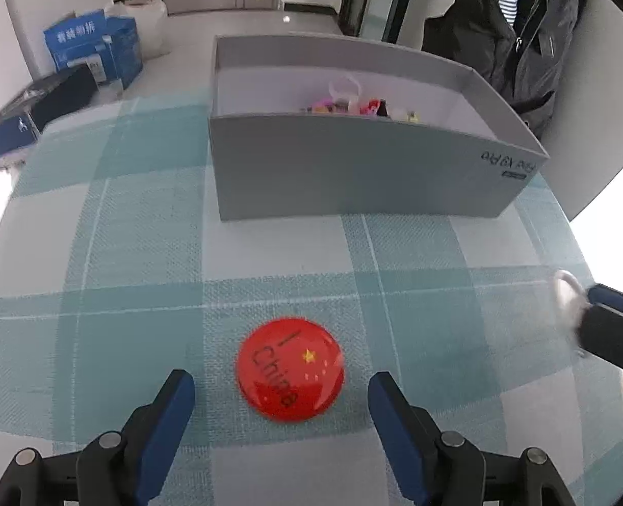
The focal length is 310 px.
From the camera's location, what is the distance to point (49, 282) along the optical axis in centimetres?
12.0

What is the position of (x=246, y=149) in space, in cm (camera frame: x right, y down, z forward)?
(-2.4, -4.1, 11.7)

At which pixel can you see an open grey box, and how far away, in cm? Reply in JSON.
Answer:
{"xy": [362, 167], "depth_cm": 13.8}

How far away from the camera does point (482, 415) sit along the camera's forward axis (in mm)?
123

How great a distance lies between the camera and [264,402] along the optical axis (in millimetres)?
108

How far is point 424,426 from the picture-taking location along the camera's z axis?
0.077m

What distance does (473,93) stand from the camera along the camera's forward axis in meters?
0.193

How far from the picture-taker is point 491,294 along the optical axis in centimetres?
16.0

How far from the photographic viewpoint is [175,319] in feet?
0.407

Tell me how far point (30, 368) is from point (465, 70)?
0.327 meters

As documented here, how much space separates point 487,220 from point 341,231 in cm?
10.9

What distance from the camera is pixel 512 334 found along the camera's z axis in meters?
0.149

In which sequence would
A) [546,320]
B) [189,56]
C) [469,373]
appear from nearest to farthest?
1. [469,373]
2. [546,320]
3. [189,56]

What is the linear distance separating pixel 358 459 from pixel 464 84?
25.6 cm

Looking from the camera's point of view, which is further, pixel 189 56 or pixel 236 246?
pixel 189 56

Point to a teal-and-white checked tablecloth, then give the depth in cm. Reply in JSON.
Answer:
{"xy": [137, 238], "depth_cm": 14.1}

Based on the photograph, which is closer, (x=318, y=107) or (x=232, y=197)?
(x=232, y=197)

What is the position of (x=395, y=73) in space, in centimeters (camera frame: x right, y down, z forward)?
(6.1, -12.9, 19.1)

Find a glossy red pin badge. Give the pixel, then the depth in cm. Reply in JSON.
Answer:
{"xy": [290, 369], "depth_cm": 11.6}

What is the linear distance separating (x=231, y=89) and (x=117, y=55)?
44.45 inches
